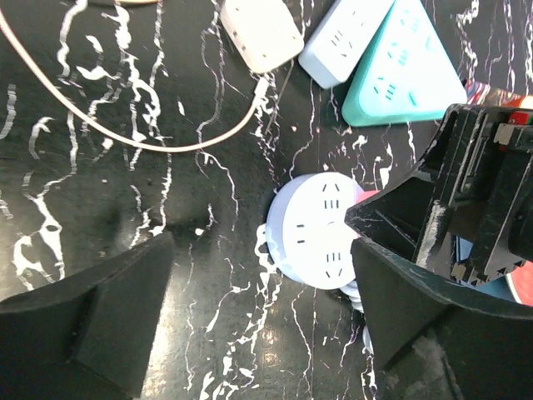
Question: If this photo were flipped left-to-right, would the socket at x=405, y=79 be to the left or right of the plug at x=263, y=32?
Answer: Left

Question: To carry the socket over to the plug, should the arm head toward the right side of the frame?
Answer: No

